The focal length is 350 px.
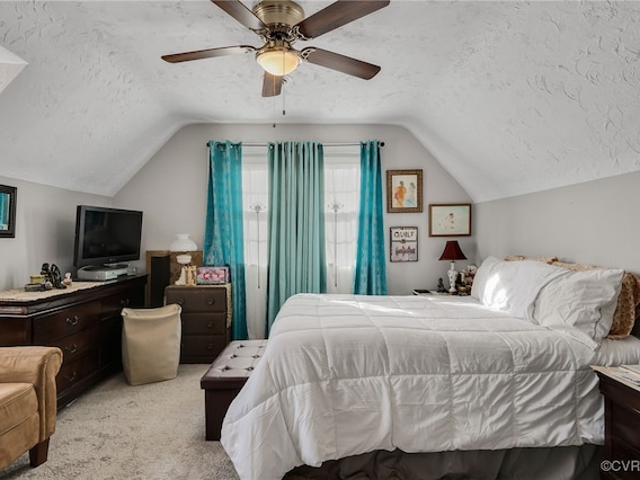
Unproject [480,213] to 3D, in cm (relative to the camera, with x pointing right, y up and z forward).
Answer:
(186, 31, 415)

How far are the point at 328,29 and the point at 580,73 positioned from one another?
56.4 inches

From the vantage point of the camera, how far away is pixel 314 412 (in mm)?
1778

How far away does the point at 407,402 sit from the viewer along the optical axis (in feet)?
6.10

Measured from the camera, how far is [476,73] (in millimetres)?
2633

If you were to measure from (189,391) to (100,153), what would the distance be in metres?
2.41

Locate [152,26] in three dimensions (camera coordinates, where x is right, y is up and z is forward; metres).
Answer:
(-1.09, 1.38, 2.26)

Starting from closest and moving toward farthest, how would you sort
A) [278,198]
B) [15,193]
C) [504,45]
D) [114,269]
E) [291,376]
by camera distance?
[291,376] < [504,45] < [15,193] < [114,269] < [278,198]

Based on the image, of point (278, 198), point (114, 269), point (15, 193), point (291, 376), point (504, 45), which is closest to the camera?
point (291, 376)

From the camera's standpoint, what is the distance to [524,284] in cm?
253

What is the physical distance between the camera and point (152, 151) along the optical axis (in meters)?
4.10

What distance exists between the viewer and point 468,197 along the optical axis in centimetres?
430

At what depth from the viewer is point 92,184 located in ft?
12.1

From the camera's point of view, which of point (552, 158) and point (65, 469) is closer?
point (65, 469)

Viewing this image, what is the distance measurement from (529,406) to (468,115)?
233 cm

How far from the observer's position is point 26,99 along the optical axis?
234cm

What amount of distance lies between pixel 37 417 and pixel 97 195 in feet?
8.44

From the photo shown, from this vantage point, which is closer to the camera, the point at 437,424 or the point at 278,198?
the point at 437,424

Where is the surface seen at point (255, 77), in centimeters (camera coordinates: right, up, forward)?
(-56, 139, 300)

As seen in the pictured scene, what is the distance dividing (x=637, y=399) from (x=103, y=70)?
12.3ft

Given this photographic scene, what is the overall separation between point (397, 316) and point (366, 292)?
1.67 m

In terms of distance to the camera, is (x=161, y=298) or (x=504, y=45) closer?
(x=504, y=45)

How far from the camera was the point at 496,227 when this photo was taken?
3807 mm
